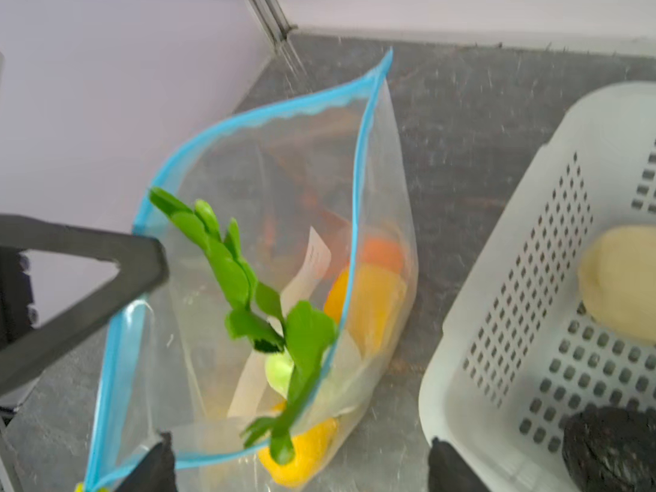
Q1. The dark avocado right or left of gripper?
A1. right

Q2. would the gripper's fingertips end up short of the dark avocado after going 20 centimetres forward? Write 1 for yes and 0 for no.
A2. 0

